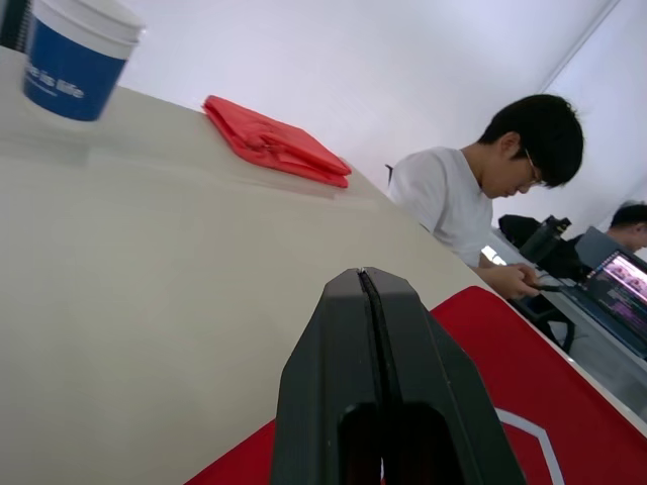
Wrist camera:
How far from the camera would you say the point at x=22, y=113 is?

32.3 centimeters

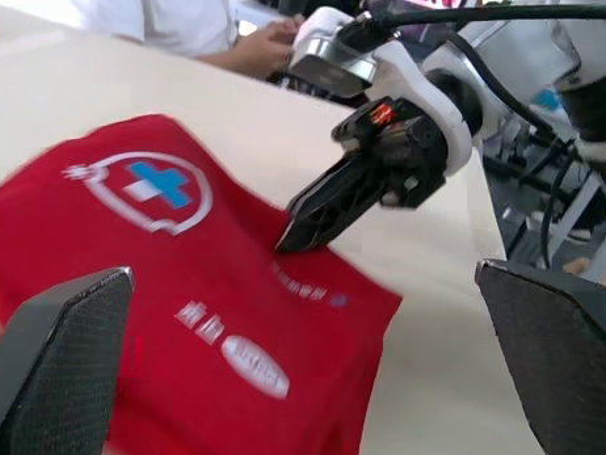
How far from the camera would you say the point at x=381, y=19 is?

26.4 centimeters

